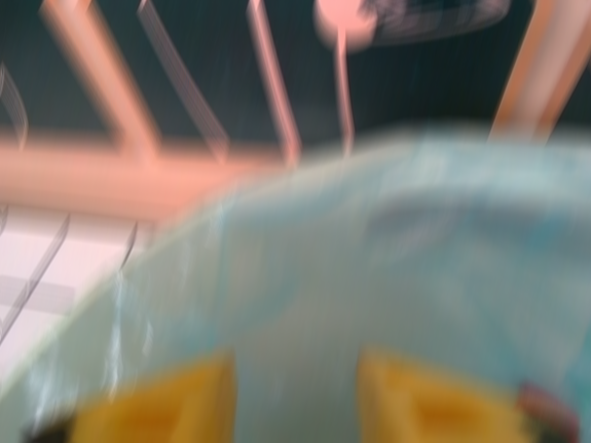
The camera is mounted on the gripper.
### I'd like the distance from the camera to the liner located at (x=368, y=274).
16.9 centimeters

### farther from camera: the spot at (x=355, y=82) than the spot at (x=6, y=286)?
No

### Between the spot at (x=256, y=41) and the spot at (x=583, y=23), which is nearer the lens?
The spot at (x=583, y=23)

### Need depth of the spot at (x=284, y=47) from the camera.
30.4 centimeters

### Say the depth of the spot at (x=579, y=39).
26.0 centimeters

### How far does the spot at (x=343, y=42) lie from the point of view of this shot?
29.1 centimeters

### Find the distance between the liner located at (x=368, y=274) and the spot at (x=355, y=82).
19.6 centimeters

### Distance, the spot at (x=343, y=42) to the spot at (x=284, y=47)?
4.5 centimeters

